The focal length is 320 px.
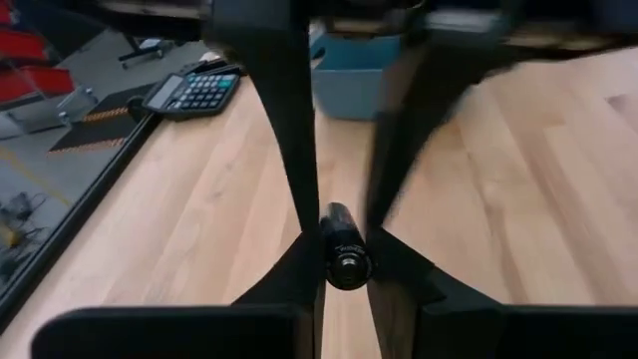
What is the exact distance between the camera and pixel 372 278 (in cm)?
9.0

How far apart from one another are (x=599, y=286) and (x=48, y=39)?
4775 mm

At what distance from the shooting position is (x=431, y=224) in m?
0.280

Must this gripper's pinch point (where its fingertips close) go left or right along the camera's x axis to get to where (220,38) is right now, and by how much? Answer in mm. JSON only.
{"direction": "left", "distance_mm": 37}

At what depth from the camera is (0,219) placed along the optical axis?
7.708 feet

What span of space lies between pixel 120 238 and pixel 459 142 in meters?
0.411

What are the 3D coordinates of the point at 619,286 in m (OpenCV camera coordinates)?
(0.193, 0.067, 0.208)

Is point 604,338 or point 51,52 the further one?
point 51,52

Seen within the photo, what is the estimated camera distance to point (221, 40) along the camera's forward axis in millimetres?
87

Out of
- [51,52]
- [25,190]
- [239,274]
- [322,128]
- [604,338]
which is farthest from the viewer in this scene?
[51,52]

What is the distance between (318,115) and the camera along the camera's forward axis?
1.484 feet

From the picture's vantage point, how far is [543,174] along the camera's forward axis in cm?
28.1

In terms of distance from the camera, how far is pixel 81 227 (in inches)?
16.98

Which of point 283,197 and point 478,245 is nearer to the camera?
point 478,245

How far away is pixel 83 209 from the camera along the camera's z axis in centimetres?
44.2

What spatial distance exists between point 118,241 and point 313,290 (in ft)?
1.354

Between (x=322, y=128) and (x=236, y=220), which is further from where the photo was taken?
(x=322, y=128)

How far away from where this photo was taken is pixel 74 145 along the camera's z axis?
115.55 inches

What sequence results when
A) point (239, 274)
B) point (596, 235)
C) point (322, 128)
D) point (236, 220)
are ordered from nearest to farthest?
point (596, 235) < point (239, 274) < point (236, 220) < point (322, 128)

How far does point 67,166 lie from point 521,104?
3.304m

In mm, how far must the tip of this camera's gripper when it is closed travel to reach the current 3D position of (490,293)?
172

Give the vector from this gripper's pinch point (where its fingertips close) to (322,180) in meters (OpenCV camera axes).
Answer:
(-0.009, -0.021, 0.249)

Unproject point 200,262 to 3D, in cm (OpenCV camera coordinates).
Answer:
(-12.3, 8.1, 32.7)

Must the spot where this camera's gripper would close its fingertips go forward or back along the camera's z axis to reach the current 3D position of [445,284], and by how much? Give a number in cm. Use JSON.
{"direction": "back", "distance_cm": 4.5}

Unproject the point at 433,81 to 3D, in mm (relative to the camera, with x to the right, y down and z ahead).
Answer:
(33, -30, 95)

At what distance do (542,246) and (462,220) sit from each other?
2.34 inches

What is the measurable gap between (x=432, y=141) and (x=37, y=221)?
9.257ft
